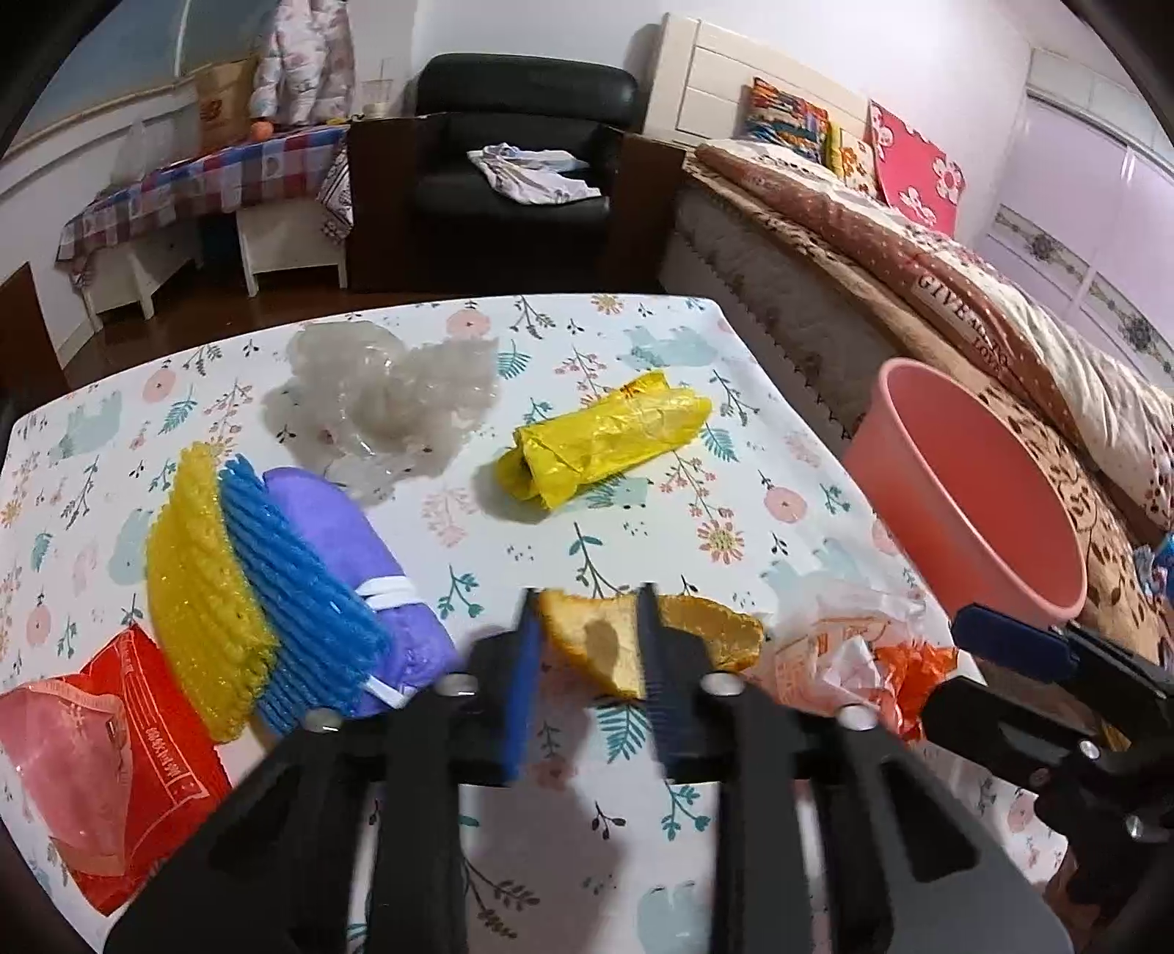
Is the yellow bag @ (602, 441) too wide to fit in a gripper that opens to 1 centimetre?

yep

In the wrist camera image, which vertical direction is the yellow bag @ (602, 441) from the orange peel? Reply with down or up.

up

